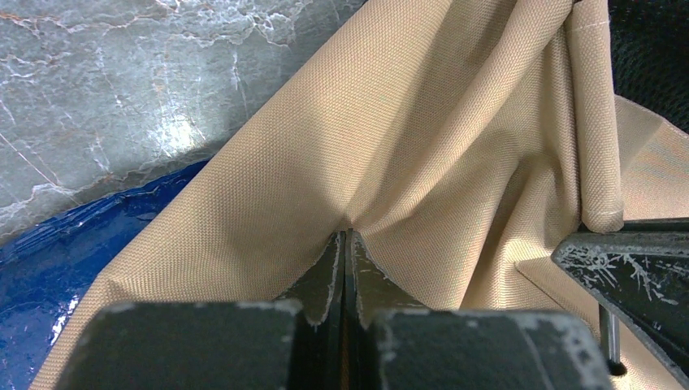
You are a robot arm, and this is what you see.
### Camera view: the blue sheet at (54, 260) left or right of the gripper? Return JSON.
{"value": "left"}

